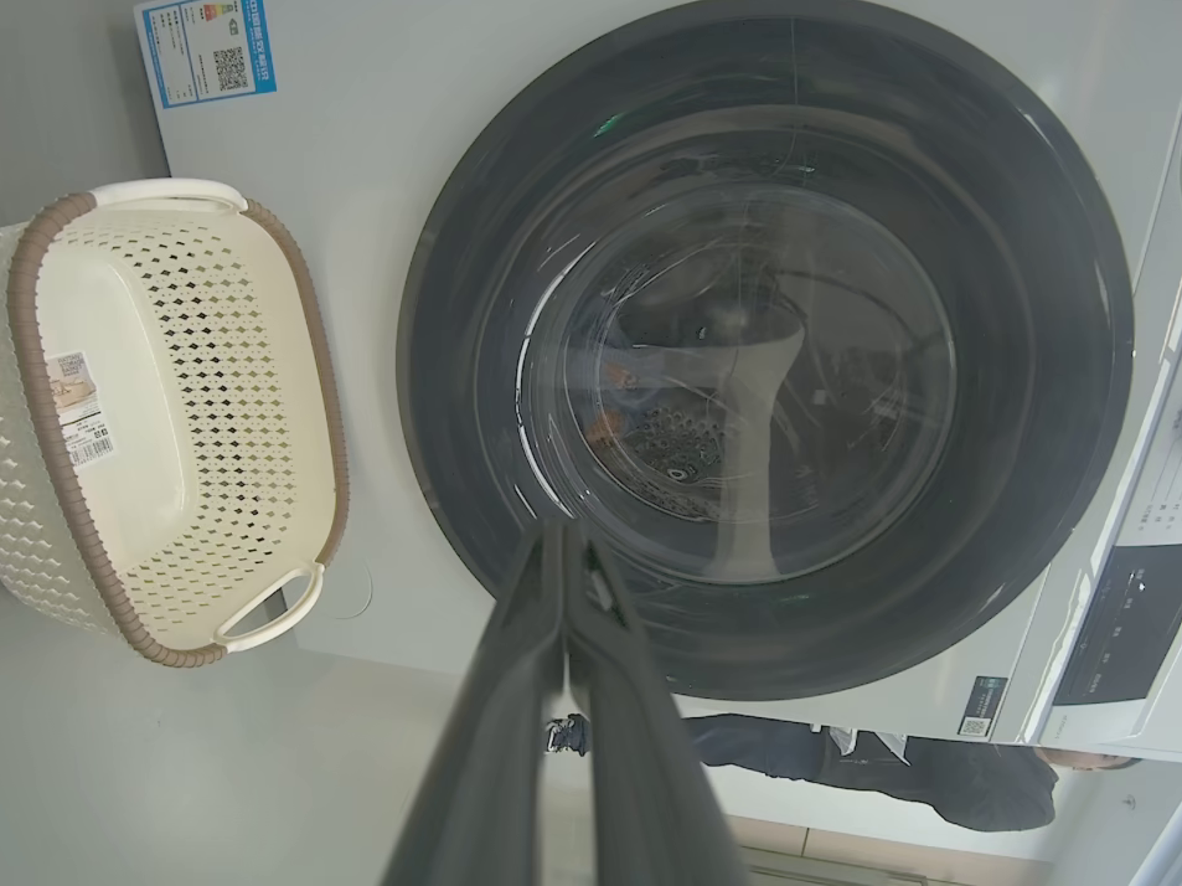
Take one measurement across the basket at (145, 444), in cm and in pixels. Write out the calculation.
True span ≈ 25.9 cm
Opposite edges: (68, 197), (213, 661)
Span in pixels = √((213 - 68)² + (661 - 197)²) = 486 px
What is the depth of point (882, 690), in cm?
44.6
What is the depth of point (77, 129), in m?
0.390
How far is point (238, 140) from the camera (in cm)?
40.2
